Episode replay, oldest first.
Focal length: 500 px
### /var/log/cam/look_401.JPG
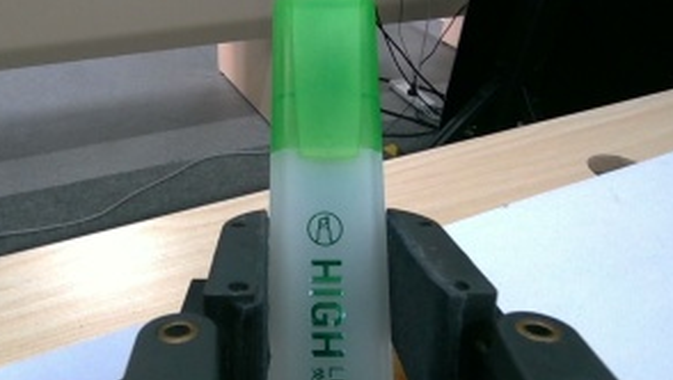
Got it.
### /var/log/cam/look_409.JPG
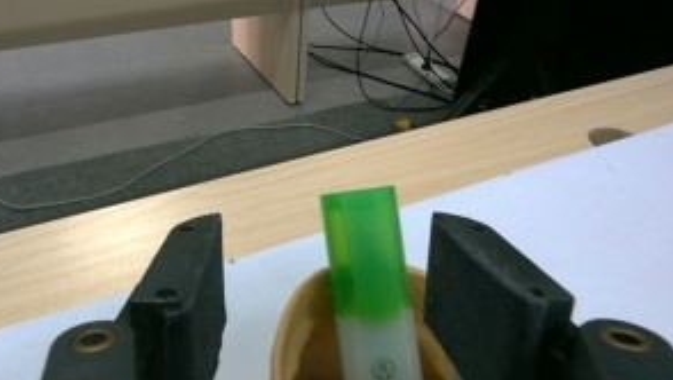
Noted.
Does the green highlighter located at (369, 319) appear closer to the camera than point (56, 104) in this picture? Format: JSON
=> {"value": true}
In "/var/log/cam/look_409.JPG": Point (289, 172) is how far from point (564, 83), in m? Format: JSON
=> {"value_m": 1.282}
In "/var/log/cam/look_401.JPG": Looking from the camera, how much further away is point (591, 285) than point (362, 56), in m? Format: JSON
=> {"value_m": 0.170}
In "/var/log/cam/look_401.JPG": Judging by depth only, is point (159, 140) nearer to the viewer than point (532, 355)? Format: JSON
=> {"value": false}
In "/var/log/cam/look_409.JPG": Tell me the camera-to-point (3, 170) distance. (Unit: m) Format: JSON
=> {"value_m": 1.428}
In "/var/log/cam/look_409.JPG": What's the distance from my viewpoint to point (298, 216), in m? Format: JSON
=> {"value_m": 0.340}
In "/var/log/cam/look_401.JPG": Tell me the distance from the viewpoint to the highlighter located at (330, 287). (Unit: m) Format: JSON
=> {"value_m": 0.087}
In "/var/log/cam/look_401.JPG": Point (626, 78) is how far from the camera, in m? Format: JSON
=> {"value_m": 1.234}
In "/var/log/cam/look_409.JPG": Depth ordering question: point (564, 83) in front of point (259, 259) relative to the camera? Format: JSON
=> {"value": false}
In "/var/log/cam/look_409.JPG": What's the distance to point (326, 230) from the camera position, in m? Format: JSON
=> {"value_m": 0.159}
